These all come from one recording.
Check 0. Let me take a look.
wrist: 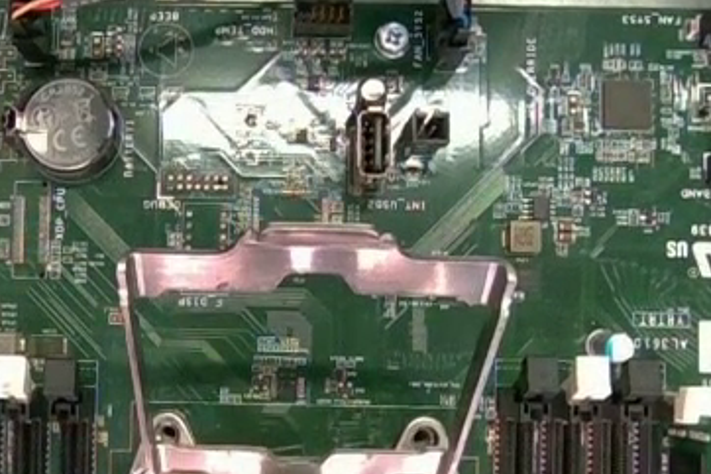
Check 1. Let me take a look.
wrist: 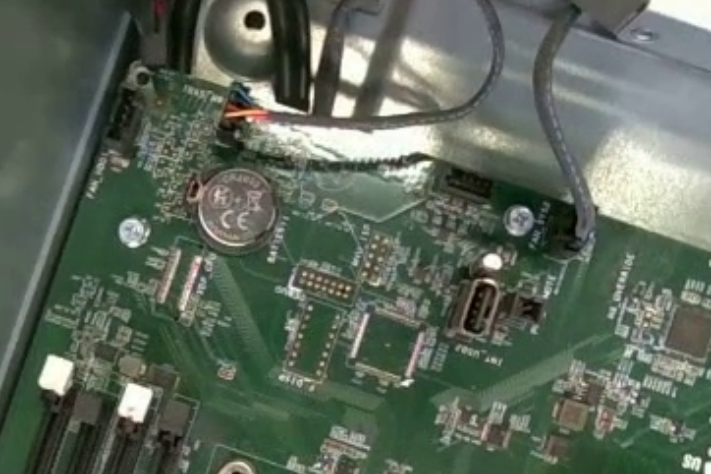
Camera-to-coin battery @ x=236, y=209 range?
19.8 centimetres.
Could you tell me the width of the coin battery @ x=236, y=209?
2.1 centimetres.
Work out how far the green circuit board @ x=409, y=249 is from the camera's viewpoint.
20.3 centimetres.
